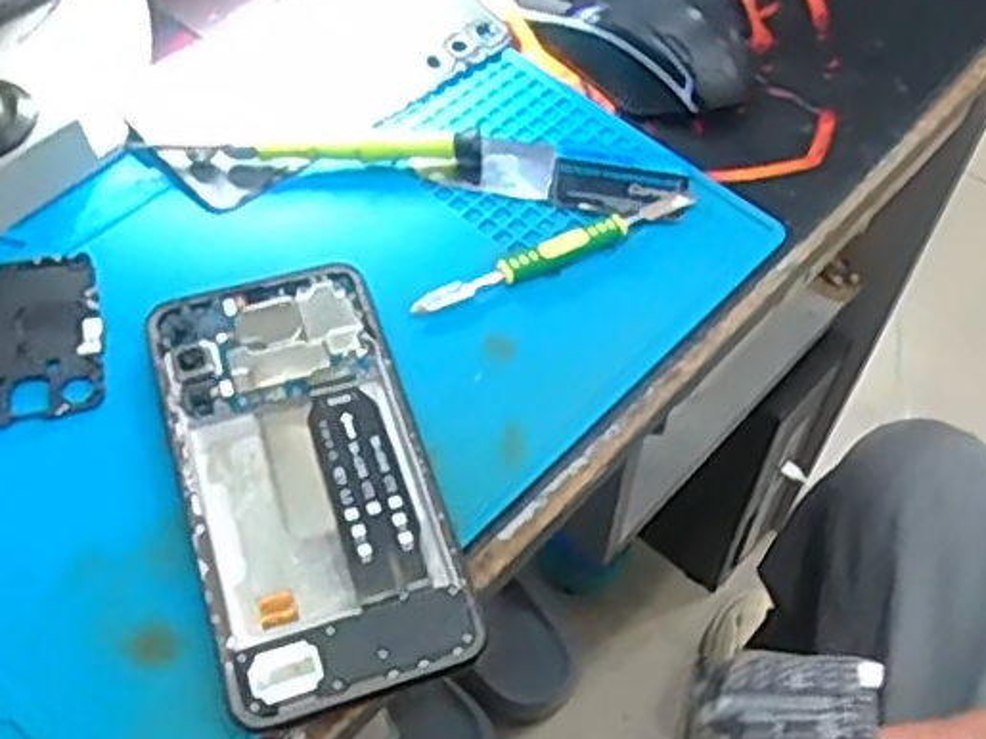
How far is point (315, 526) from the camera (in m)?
0.344
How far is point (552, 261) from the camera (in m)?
0.406
